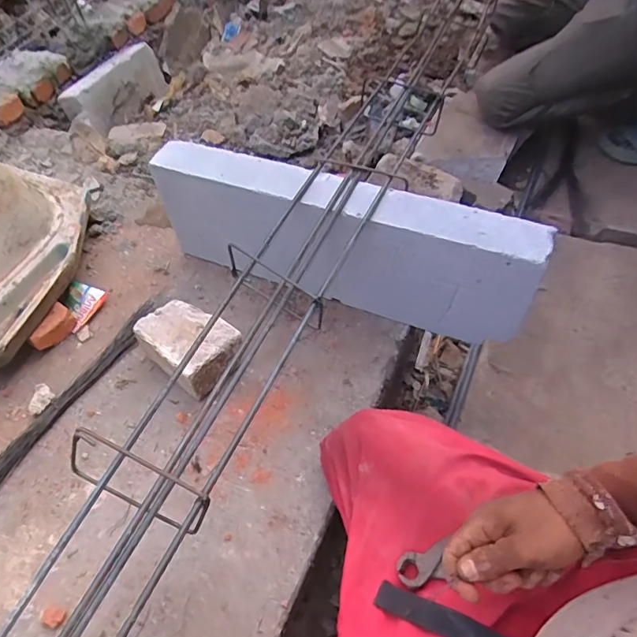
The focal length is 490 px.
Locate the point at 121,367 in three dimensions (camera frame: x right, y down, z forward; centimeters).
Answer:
(-31.7, 8.0, 77.3)

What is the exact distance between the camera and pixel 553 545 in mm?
348

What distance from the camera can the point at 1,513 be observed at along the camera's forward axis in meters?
0.64

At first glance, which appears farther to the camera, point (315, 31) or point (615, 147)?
point (315, 31)

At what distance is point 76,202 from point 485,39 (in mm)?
1100

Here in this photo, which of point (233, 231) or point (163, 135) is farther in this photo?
point (163, 135)

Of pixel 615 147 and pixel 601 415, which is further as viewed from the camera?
pixel 615 147

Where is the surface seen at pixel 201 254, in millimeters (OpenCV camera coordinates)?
(-217, -117, 901)

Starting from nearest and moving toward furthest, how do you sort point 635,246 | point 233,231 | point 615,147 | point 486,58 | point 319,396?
point 319,396 → point 233,231 → point 635,246 → point 615,147 → point 486,58

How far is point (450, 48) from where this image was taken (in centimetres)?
143.5

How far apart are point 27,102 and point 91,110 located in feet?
0.57

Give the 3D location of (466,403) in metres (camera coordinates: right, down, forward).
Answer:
(0.266, 0.154, 0.884)

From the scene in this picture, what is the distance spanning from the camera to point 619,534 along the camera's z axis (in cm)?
35.3

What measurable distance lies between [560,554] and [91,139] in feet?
4.13

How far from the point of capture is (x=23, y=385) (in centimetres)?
76.5

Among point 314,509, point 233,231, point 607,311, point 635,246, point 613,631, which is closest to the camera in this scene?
point 613,631

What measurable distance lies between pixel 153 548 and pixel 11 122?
1.12 m

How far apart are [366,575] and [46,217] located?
787 mm

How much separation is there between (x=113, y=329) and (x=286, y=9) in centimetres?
130.1

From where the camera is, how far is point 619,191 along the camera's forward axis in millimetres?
1143

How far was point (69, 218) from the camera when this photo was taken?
0.89 metres

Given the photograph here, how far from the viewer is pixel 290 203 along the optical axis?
0.70 meters

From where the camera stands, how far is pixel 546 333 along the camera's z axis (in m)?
0.95
